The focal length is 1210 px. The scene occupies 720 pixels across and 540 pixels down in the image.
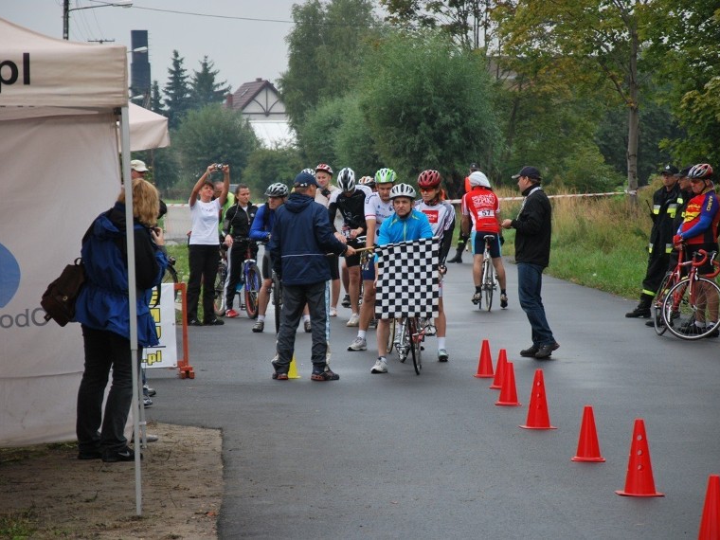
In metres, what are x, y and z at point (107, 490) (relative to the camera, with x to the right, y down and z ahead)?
(-1.55, 1.35, 7.44)

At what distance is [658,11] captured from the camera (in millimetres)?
25291

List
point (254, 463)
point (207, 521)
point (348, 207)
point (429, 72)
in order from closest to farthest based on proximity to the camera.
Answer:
point (207, 521) → point (254, 463) → point (348, 207) → point (429, 72)

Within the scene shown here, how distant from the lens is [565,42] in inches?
1265

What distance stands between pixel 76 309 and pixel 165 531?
81.5 inches

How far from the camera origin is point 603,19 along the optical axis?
3128 cm

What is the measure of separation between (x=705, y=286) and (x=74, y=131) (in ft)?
28.2

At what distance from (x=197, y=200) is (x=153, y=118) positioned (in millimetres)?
4415

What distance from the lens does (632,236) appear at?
92.3 ft

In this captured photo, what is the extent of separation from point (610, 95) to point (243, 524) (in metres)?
32.4

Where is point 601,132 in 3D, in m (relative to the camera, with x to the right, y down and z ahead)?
(13.74, -7.86, 69.21)

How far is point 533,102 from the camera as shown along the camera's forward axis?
57.3m

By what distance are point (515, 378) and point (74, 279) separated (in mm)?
5471

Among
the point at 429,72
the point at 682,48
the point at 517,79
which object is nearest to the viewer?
the point at 682,48

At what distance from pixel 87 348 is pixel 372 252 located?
488 cm

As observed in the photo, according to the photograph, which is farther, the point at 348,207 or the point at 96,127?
the point at 348,207

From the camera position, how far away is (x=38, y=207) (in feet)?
28.5

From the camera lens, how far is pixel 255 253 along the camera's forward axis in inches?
707

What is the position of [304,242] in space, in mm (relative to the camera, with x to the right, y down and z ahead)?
(-547, -276, 11984)

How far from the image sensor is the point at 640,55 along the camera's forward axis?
35325 mm

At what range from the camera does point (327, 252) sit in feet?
39.5

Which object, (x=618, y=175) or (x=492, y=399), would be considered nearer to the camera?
(x=492, y=399)

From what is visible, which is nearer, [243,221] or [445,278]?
[243,221]
